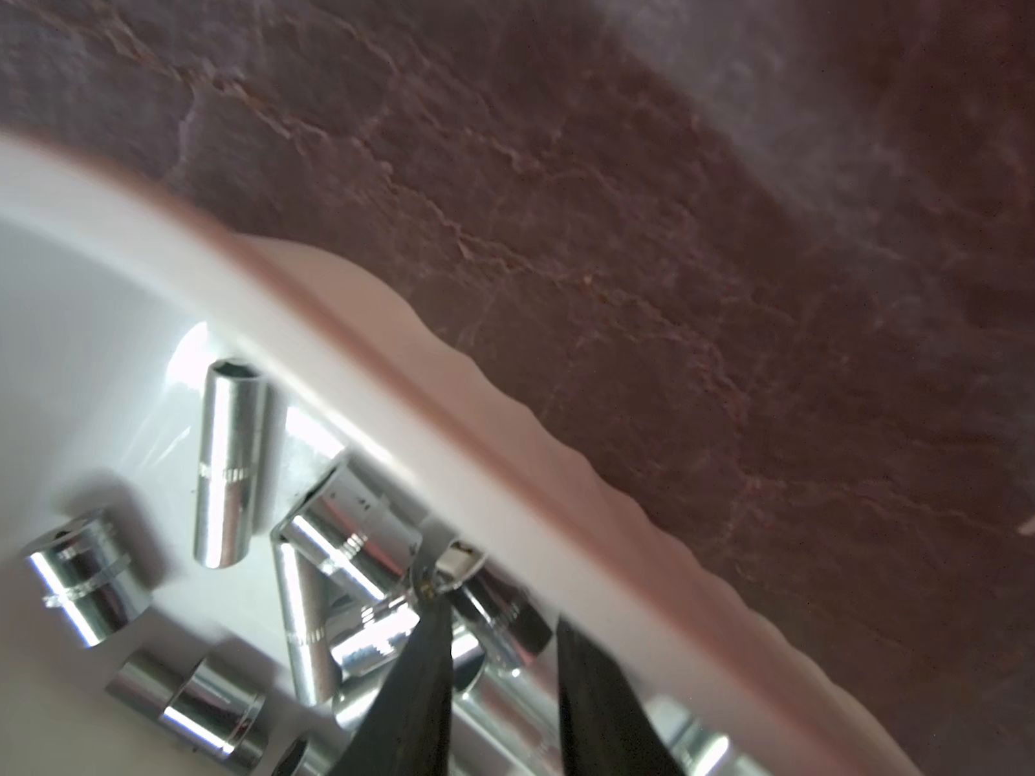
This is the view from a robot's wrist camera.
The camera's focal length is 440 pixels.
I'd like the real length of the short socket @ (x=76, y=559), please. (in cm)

2.7

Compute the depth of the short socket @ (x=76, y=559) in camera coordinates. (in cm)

10.4

